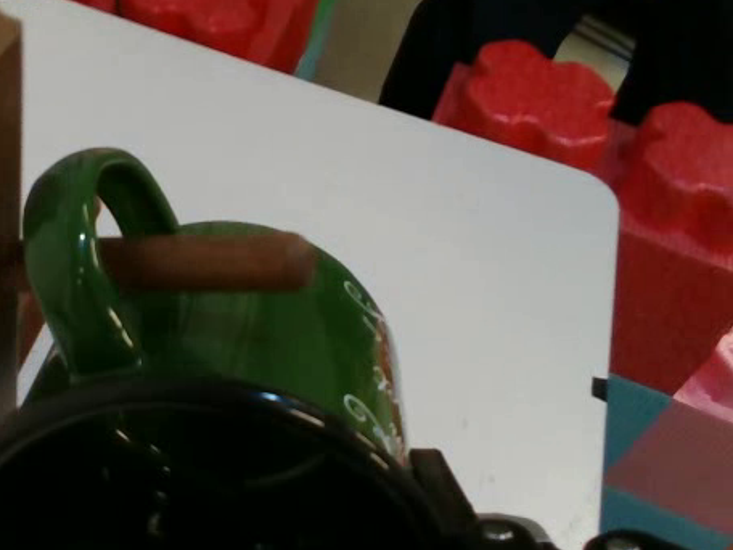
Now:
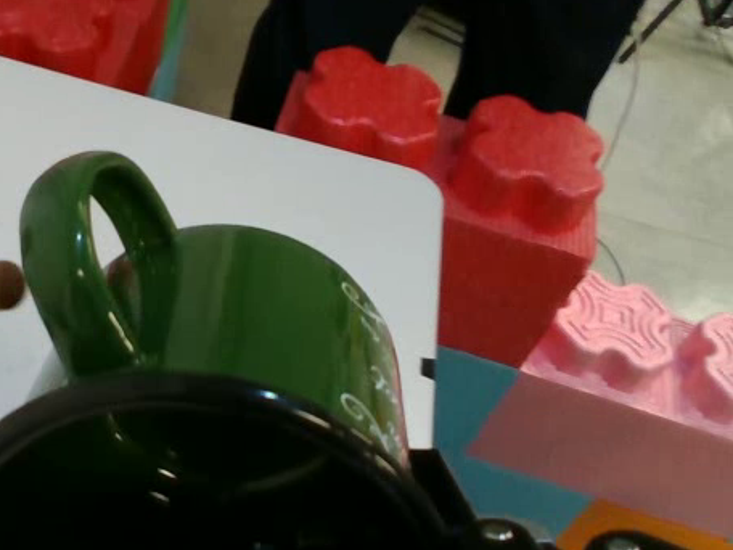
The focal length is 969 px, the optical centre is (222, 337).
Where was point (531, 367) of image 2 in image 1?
[684, 395]
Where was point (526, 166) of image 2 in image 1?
[703, 178]
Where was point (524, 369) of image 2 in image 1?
[677, 397]
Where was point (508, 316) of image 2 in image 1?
[666, 338]
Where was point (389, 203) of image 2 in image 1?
[561, 207]
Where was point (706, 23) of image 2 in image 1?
out of view
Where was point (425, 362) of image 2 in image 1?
[596, 382]
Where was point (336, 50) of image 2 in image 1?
[502, 44]
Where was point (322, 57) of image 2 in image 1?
[486, 50]
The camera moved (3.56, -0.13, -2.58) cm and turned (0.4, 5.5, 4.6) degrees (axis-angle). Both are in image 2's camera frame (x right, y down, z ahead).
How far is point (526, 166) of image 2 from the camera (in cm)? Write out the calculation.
Same point in image 1: (703, 178)
Lens distortion: small
With the camera's turn undone = (703, 178) rotated by (-0.4, -5.5, -4.6) degrees = (578, 158)
Disparity in x = 578 − 526 = 52 px
Pixels from centre = 578 − 222 = 356 px
Depth = (focal length × move right − pixels from centre × move ahead) ÷ disparity = (969 × 3.56 − 356 × (-2.58)) ÷ 52 = (3449.64 − (-918.48)) ÷ 52 = 4368.12 ÷ 52 = 84.0 cm
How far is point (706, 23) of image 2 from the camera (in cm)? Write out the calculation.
Same point in image 1: out of view, so can't triangulate
Estimated depth ≈ 250.3 cm
